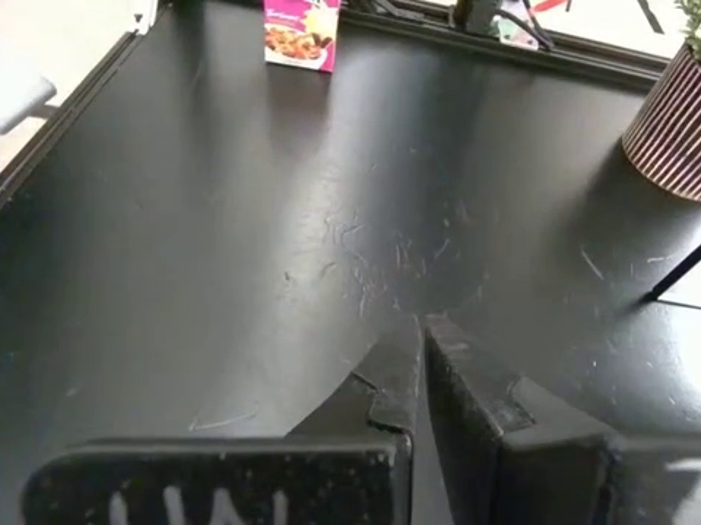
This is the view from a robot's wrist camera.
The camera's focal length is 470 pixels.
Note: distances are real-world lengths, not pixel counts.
Report the point-to-point distance between the spot at pixel column 348, row 255 and the spot at pixel column 672, row 95. 35.5 cm.
Give me the depth of the spot at pixel column 676, row 368. 34.7 cm.
Compare the depth of the spot at pixel column 482, row 286 and the spot at pixel column 672, row 95. Which is farther? The spot at pixel column 672, row 95.
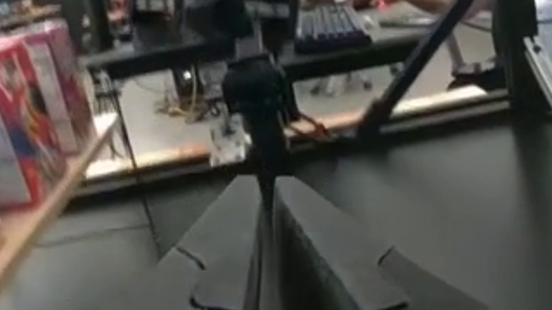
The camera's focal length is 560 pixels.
Report the point-to-point distance between the spot at pixel column 511, row 78 and the spot at pixel column 341, row 11. 74.1 cm.
Give me the depth of the spot at pixel column 263, row 146. 78.6 cm.
Compare the depth of the spot at pixel column 21, row 224 and the spot at pixel column 511, row 78. Which is farther? The spot at pixel column 511, row 78.
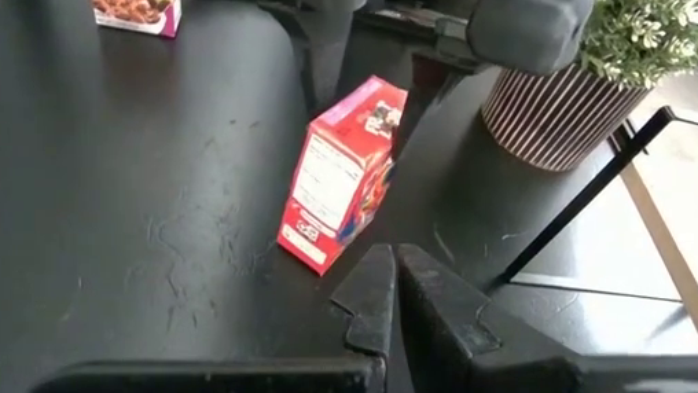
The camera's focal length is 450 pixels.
Report the point-to-point distance between the spot at pixel column 271, row 197 and the spot at pixel column 144, row 176. 9.5 cm.
Give me the depth of the spot at pixel column 428, row 144. 44.3 cm.
Compare the depth of the spot at pixel column 271, row 197 and the spot at pixel column 232, row 348. Which is farther? The spot at pixel column 271, row 197.
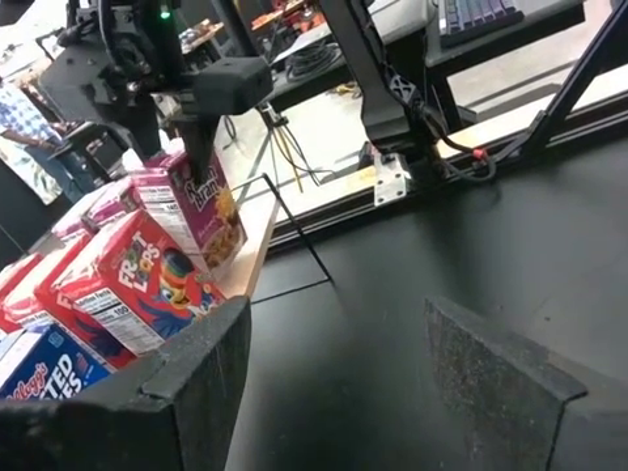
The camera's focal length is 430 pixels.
Report the point-to-point distance between the spot at pixel column 314, row 134 and the spot at pixel column 363, row 423. 325.3 cm.
Give me the depth of the spot at pixel column 230, row 284. 40.7 cm.
Compare the depth of the spot at pixel column 363, row 423 and the spot at pixel column 402, row 215. Which is farther? The spot at pixel column 402, row 215.
